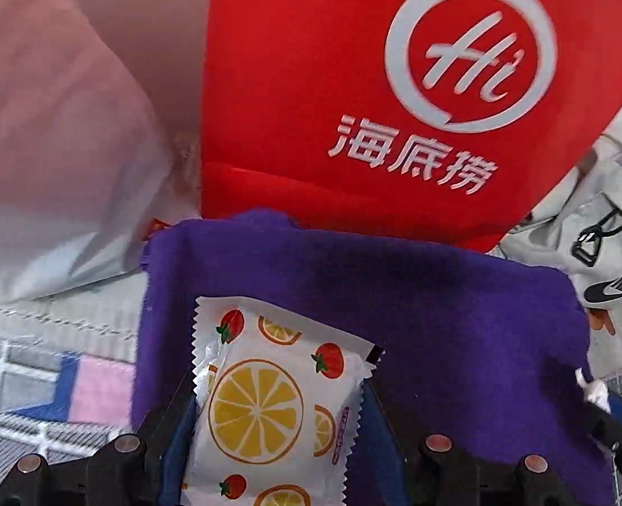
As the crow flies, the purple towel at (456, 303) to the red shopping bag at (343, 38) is 194 mm.
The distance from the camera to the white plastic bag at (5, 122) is 73 mm.
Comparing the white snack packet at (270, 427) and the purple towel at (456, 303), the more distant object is the purple towel.
